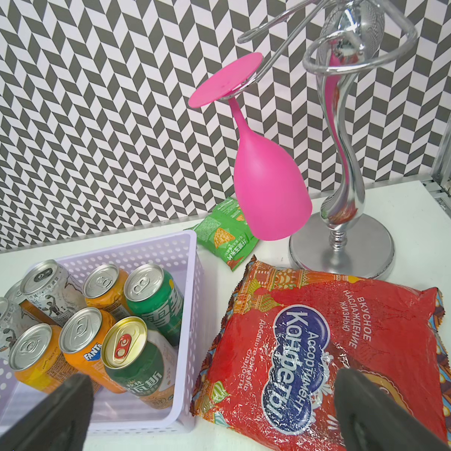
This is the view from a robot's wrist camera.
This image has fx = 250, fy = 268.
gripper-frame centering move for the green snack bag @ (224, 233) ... right 4.5 cm; down 11.3 cm
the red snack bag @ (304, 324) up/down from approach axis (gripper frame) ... down 12.8 cm
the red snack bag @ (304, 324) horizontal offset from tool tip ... right 12.1 cm
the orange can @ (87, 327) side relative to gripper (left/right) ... left
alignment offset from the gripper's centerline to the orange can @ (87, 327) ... left 13.3 cm; down 13.4 cm
